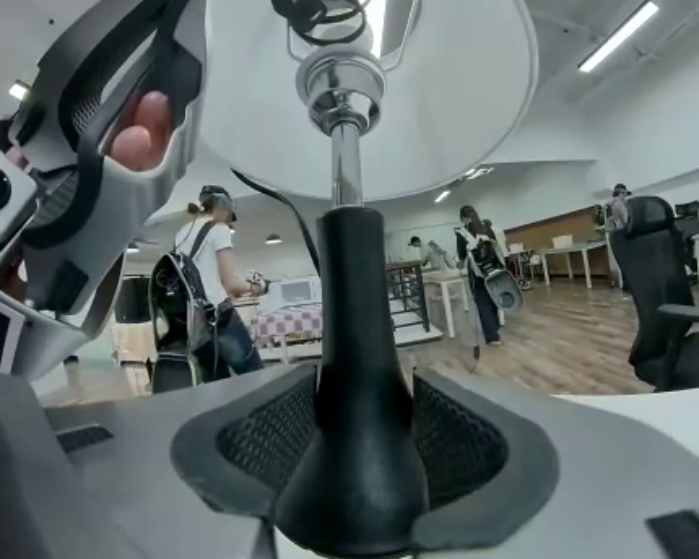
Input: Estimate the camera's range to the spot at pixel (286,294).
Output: The spot at pixel (286,294) sits about 2.40 metres away.
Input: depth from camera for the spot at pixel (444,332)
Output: Looks like 3.21 metres.
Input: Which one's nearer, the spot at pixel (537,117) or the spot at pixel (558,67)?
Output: I'd say the spot at pixel (558,67).
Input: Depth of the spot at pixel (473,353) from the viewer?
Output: Roughly 2.34 metres.
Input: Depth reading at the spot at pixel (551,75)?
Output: Roughly 2.12 metres.
